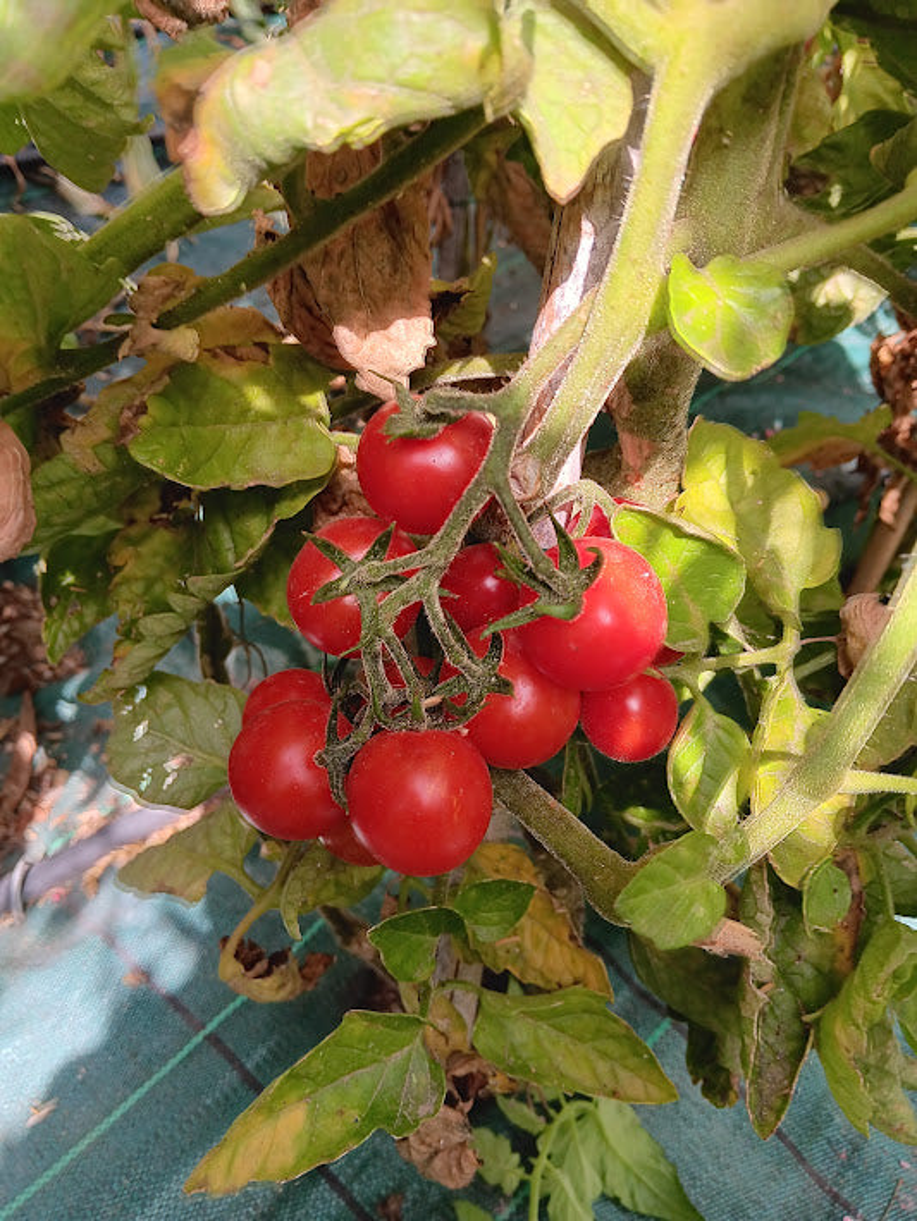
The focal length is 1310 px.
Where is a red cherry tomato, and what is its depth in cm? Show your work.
Location: (603, 623)
Endpoints: (560, 681), (646, 561)
Size in the image = sqrt((646 - 560)^2 + (681 - 561)^2) = 148 px
Actual size ≈ 2.7 cm
Distance = focal length * actual size / size in the image = 1310 * 2.7 / 148 = 23.9 cm
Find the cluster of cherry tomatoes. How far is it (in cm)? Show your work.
Location: (511, 730)
Endpoints: (260, 829), (615, 540)
Size in the image = sqrt((615 - 260)^2 + (829 - 540)^2) = 458 px
Actual size ≈ 8.8 cm
Distance = focal length * actual size / size in the image = 1310 * 8.8 / 458 = 25.2 cm
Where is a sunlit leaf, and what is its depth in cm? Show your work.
Location: (331, 1103)
Endpoints: (186, 1189), (424, 1048)
Size in the image = sqrt((424 - 186)^2 + (1189 - 1048)^2) = 277 px
Actual size ≈ 6.4 cm
Distance = focal length * actual size / size in the image = 1310 * 6.4 / 277 = 30.3 cm
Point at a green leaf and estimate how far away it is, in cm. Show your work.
Location: (778, 994)
Endpoints: (764, 864), (768, 1135)
Size in the image = sqrt((768 - 764)^2 + (1135 - 864)^2) = 271 px
Actual size ≈ 7.2 cm
Distance = focal length * actual size / size in the image = 1310 * 7.2 / 271 = 34.8 cm
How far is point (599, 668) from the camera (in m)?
0.244
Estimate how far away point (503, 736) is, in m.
0.256
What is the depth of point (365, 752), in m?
0.254
